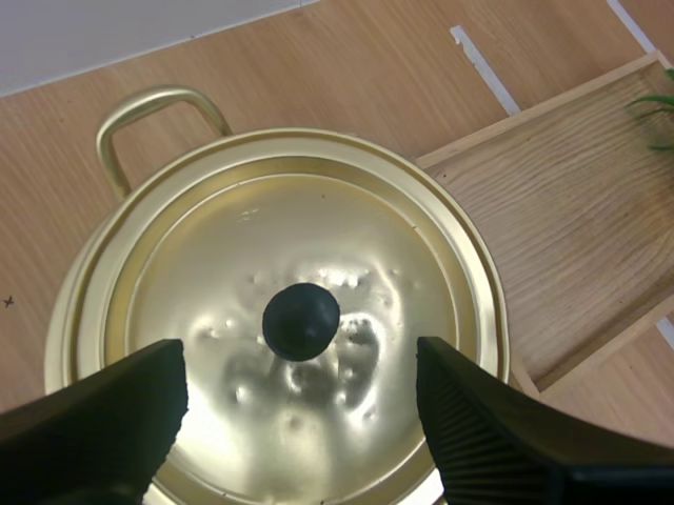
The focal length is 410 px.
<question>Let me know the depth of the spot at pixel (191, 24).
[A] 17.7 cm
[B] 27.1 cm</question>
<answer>[B]</answer>
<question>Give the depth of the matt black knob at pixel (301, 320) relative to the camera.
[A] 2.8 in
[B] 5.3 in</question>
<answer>[B]</answer>
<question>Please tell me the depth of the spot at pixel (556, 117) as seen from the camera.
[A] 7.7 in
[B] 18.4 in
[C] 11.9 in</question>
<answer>[C]</answer>
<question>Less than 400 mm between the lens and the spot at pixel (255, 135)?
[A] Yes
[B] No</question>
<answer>[A]</answer>
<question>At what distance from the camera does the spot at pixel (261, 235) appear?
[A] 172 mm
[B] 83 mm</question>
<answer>[A]</answer>
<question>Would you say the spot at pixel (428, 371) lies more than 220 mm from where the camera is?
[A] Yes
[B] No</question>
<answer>[B]</answer>
